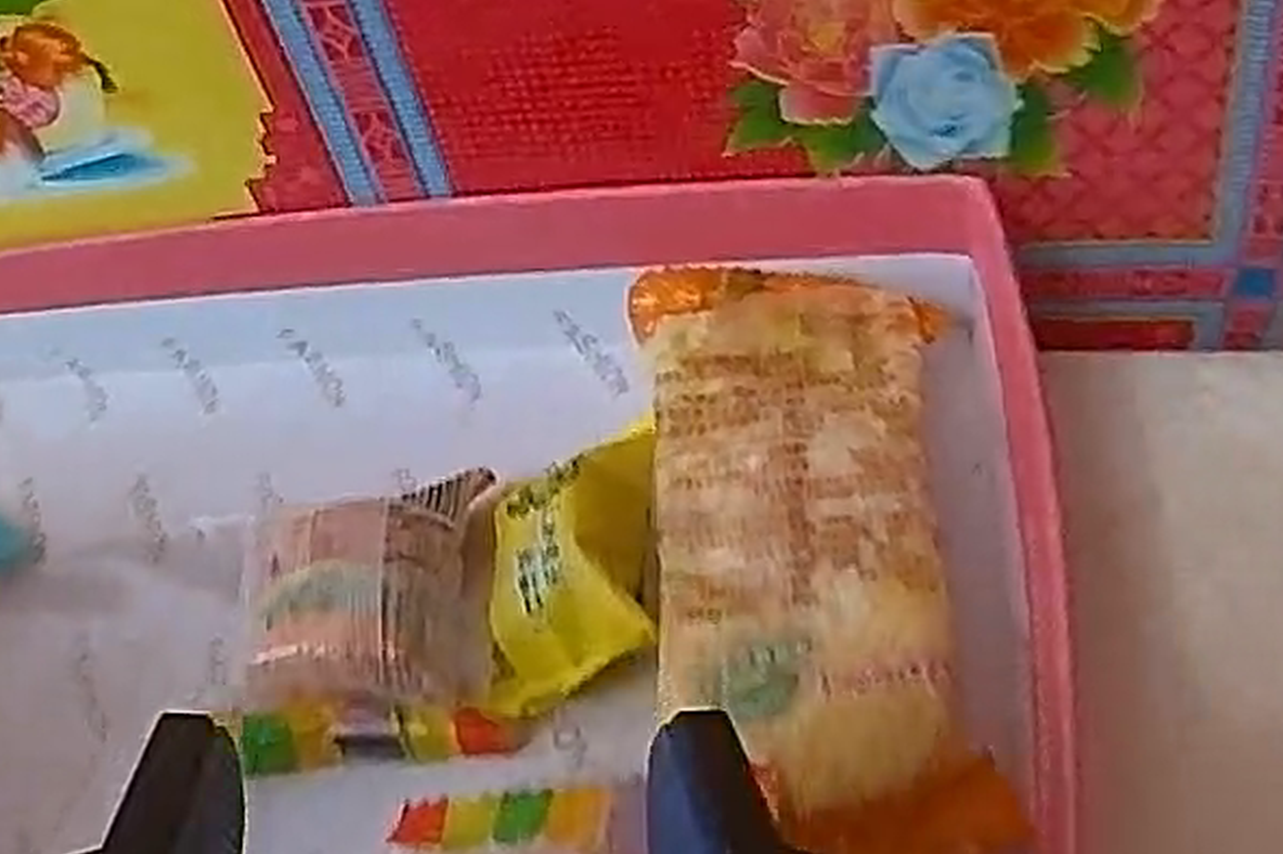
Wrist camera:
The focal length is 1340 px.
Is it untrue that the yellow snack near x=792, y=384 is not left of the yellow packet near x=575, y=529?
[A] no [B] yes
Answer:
[A]
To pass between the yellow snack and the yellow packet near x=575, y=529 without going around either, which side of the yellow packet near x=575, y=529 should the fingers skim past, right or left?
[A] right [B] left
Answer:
[A]
